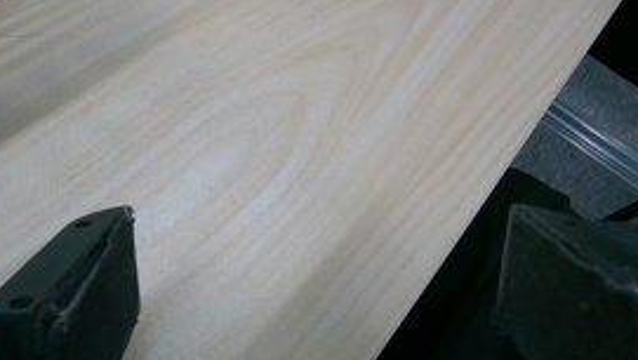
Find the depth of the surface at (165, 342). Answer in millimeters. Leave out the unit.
109

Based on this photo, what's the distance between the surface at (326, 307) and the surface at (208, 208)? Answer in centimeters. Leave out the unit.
3.9

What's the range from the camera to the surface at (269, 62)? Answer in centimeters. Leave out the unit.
16.3

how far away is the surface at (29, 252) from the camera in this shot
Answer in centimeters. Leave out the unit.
11.0

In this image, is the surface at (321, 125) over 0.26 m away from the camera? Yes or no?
No

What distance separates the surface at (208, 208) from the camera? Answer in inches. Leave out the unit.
5.1

